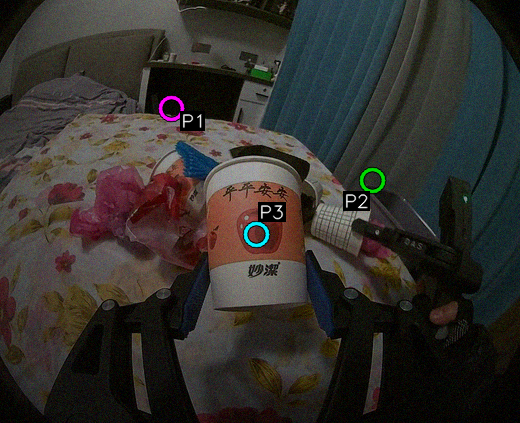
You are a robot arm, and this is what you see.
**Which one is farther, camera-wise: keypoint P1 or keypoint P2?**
I think keypoint P1.

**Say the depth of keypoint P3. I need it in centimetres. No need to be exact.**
The depth is 9 cm.

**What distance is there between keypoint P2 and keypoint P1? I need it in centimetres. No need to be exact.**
Straight line: 150 cm.

